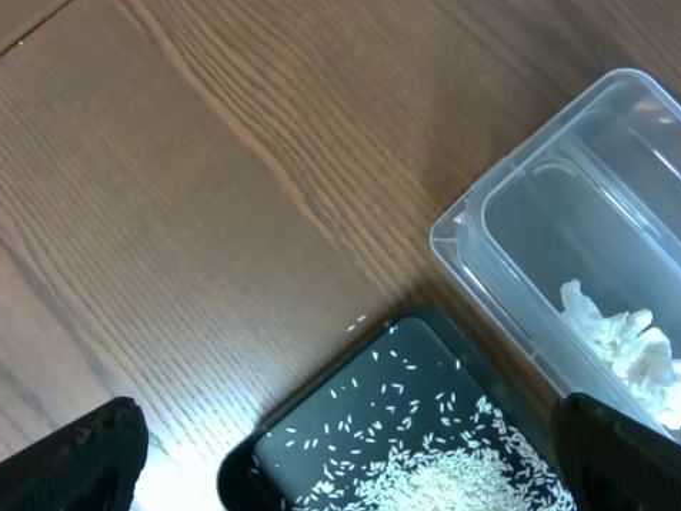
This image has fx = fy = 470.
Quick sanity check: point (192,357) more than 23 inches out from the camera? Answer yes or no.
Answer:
No
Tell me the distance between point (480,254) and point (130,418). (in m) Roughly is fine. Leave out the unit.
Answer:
0.30
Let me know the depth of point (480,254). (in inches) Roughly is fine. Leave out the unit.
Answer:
14
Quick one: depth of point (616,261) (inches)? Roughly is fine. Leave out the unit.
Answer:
14
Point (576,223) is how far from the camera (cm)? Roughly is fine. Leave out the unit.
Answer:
35
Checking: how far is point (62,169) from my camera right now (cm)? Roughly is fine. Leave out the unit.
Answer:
37
